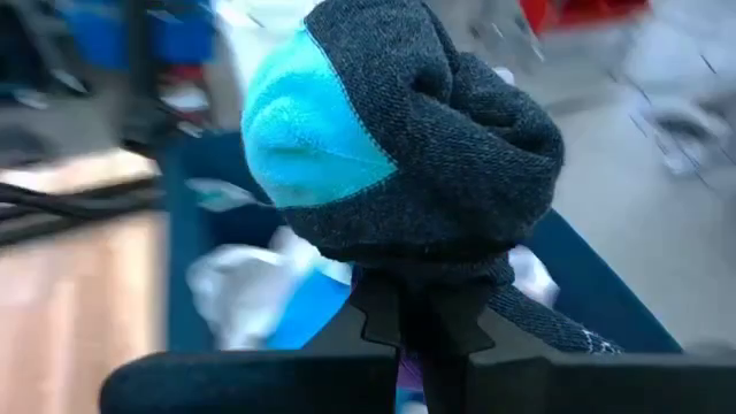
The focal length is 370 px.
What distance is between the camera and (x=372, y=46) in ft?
0.224

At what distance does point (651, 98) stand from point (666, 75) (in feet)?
1.146

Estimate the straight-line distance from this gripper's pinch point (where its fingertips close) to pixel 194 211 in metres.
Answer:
0.265

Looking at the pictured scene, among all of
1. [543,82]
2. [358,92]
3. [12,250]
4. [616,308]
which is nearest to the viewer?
[358,92]

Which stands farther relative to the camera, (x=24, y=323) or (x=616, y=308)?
(x=24, y=323)

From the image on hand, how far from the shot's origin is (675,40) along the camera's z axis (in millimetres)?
2846

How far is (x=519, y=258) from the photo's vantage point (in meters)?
0.315

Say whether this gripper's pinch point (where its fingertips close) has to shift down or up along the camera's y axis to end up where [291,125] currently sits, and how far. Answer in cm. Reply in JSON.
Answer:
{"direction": "up", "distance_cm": 3.5}

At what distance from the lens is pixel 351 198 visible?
0.255ft

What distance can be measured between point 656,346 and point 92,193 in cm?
74.9

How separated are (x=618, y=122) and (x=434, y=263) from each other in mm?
2884

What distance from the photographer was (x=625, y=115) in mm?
2476

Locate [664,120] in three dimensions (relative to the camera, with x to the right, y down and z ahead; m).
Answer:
(1.886, -0.573, 2.354)

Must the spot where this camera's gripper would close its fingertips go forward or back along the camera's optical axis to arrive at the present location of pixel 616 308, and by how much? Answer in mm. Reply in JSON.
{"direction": "forward", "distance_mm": 160}

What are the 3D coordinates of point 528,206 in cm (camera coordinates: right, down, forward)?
(3.2, -0.1, 7.4)

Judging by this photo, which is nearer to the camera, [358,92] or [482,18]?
[358,92]

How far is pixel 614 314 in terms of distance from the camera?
10.64 inches

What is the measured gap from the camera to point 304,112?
71 mm

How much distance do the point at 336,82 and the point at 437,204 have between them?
3.0cm

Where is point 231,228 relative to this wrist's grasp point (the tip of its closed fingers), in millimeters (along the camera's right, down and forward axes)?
(-149, 0, 265)

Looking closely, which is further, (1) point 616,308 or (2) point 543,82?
(2) point 543,82

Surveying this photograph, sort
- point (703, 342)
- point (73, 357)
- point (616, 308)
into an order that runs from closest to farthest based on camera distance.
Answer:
point (616, 308) → point (73, 357) → point (703, 342)

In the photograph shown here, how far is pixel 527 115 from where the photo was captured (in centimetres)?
7.5

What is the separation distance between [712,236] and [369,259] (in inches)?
90.26

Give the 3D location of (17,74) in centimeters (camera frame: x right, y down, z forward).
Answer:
(-184.7, -71.4, 194.4)

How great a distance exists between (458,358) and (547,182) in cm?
3.9

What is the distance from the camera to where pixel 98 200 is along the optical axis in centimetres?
59.0
